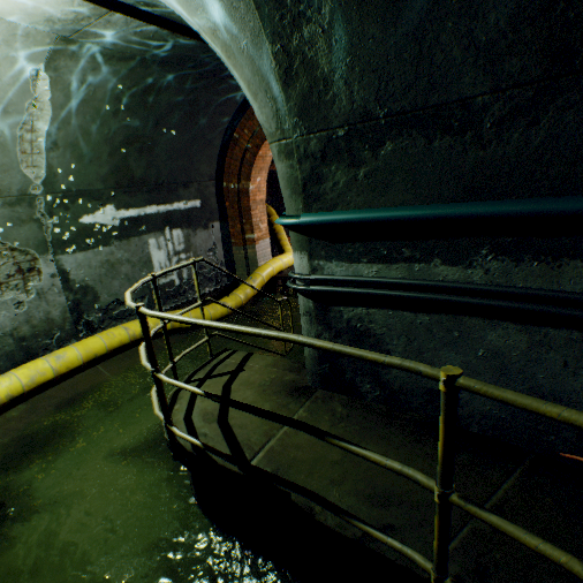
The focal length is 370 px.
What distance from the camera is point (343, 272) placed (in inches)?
122

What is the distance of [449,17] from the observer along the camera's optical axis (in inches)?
81.6

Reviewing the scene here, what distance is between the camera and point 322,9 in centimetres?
230

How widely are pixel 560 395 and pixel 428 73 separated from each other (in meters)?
2.10

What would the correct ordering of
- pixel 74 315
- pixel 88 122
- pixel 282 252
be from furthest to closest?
pixel 282 252 → pixel 74 315 → pixel 88 122

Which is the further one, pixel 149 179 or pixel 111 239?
pixel 149 179

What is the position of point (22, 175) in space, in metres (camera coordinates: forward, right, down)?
(5.25, -3.91, -1.66)

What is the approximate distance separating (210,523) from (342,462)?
1.48m

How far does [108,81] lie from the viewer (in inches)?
212

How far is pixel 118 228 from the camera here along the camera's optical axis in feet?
22.3

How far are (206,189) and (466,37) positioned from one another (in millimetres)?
7343

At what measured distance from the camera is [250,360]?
437 cm

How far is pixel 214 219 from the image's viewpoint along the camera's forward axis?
911 centimetres

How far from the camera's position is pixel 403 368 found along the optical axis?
140cm

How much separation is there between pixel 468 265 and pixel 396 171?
2.58ft

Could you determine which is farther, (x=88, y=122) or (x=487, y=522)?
(x=88, y=122)

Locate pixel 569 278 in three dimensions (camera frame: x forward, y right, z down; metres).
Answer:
(2.21, 1.56, -0.06)

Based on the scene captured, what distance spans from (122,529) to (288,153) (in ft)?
12.2

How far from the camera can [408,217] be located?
2542 millimetres

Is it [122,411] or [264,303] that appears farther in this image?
[264,303]

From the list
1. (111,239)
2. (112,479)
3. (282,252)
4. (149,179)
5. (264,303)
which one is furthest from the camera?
(282,252)

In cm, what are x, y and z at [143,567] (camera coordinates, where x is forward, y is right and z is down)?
(287, -127, 236)

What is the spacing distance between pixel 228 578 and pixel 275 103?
12.1 ft
